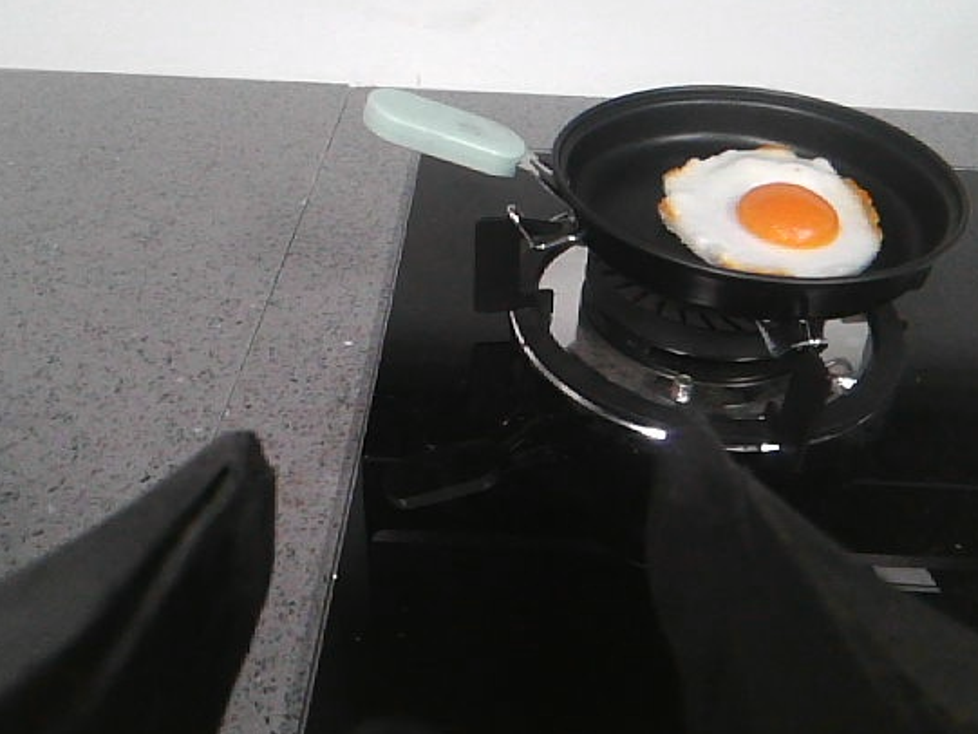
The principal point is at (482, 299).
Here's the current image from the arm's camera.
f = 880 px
What is the position of the fried egg expressed in the camera frame? Axes: x right, y down, z forward. Answer in mm. Answer: (118, -35, 356)
Express the location of the pale green pan handle relative to the camera as a 3D vector in mm, with the axes being x right, y down, z forward. Answer: (-17, -66, 347)
